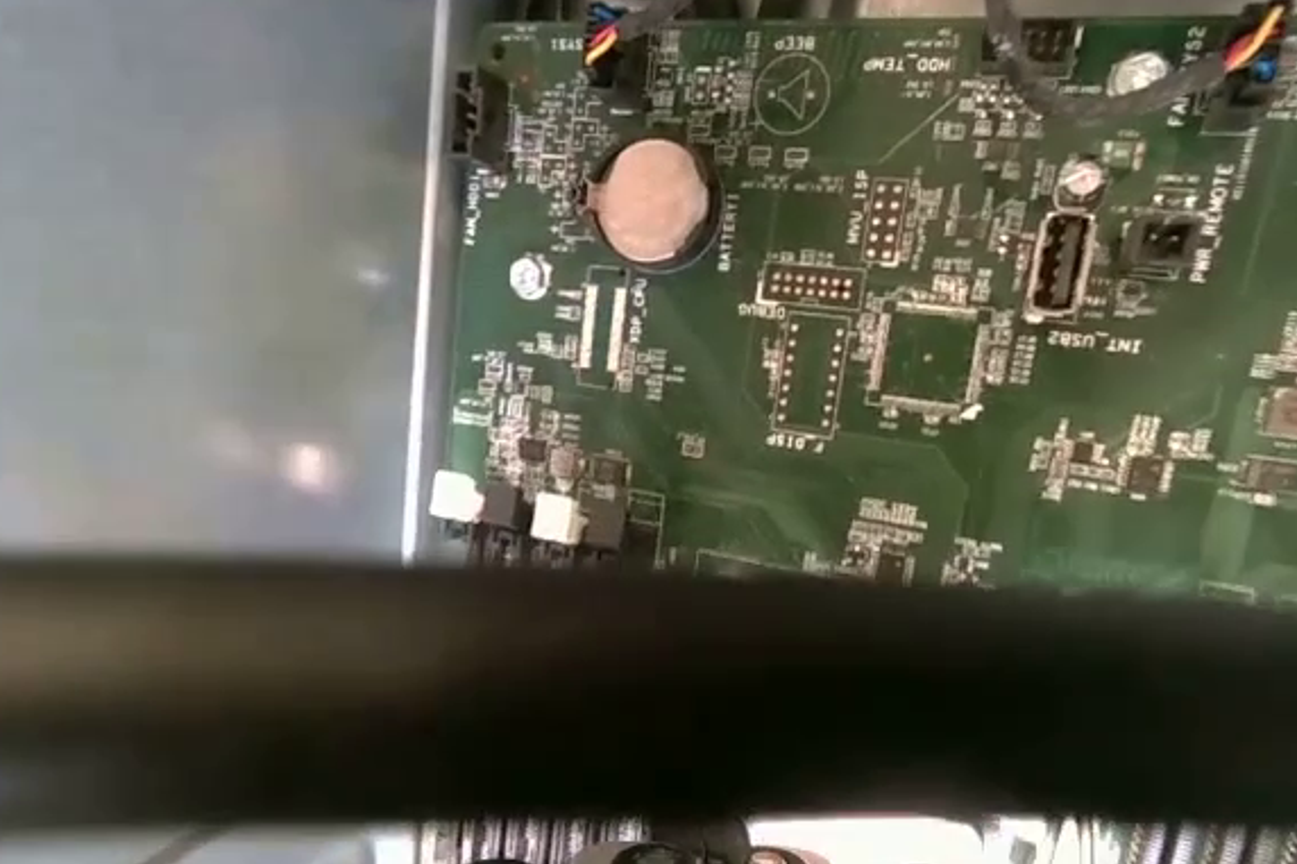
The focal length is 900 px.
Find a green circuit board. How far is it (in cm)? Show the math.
Position in the image: (849, 395)
Edges: (894, 21), (894, 581)
Span in pixels = 581 - 21 = 560 px
Real span: about 8.9 cm
Depth = focal length * real span / span in pixels = 900 * 8.9 / 560 = 14.3 cm
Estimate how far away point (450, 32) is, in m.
0.160
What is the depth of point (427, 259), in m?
0.169
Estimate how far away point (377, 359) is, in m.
0.163
